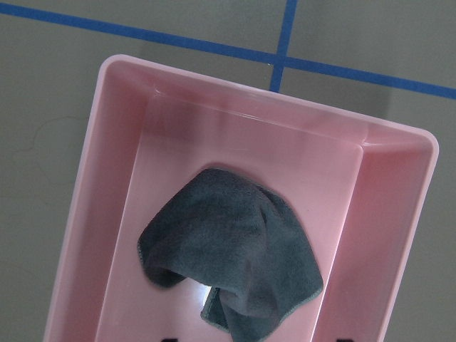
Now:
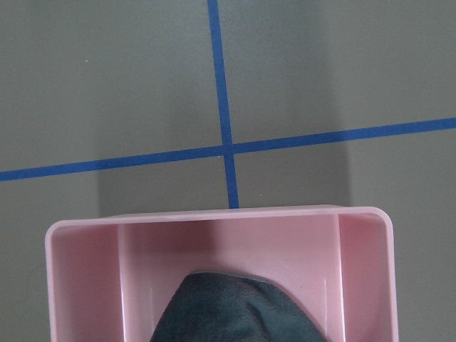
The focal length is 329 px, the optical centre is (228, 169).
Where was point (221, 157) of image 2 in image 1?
[271, 66]
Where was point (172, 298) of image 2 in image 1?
[184, 187]
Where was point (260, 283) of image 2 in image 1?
[272, 196]
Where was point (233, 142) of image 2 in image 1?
[287, 54]
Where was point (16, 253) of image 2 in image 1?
[31, 100]
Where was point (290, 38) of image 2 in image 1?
out of view
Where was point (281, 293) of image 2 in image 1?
[289, 210]
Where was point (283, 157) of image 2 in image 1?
[330, 83]
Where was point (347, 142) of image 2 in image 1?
[392, 89]
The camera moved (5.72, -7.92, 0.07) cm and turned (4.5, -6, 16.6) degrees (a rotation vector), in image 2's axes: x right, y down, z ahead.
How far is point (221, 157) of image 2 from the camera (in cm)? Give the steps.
Match in image 1: (271, 66)
Lens distortion: small
With the camera's turn undone = (271, 66) rotated by (-4.5, 6, -16.6) degrees = (277, 79)
Shift in y = 79 - 157 = -78 px
Pixels from centre = 79 - 169 = -90 px
Depth = (focal length * move down - pixels from centre * move ahead) / shift = (329 * (-7.92) - (-90) * 0.07) / (-78) = (-2605.68 - (-6.3)) / (-78) = -2599.38 / (-78) = 33.3 cm
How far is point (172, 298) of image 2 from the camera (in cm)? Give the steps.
Match in image 1: (184, 187)
Lens distortion: small
With the camera's turn undone = (184, 187) rotated by (-4.5, 6, -16.6) degrees = (229, 219)
Shift in y = 219 - 298 = -79 px
Pixels from centre = 219 - 169 = 50 px
Depth = (focal length * move down - pixels from centre * move ahead) / shift = (329 * (-7.92) - 50 * 0.07) / (-79) = (-2605.68 - 3.5) / (-79) = -2609.18 / (-79) = 33.0 cm
